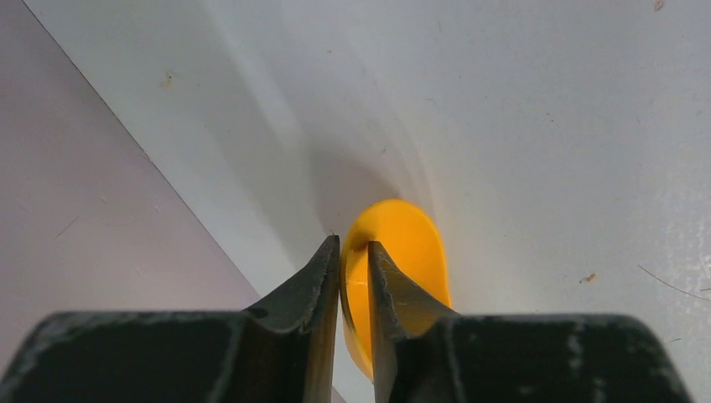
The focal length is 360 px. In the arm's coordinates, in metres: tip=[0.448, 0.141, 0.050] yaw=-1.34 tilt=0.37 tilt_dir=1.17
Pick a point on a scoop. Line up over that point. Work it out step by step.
Scoop: at (393, 222)
Spot straight below the gripper: (357, 233)
Gap right in the picture ≈ 0.013 m
Gap up in the picture ≈ -0.002 m
Picture right, in the arm's axes = (cos(yaw), sin(yaw)) = (cos(-1.34), sin(-1.34)) = (0.229, -0.973)
Picture up, in the arm's axes = (-sin(yaw), cos(yaw)) = (0.973, 0.229)
Move = gap right × picture right + gap up × picture up = 0.013 × (0.229, -0.973) + (-0.002) × (0.973, 0.229) = (0.001, -0.013) m
Goal = tip + move = (0.448, 0.141) + (0.001, -0.013) = (0.449, 0.128) m
Distance to move = √(0.001² + (-0.013)²) = 0.013 m
Already lined up (within 0.02 m)? 0.013 < 0.02, so yes
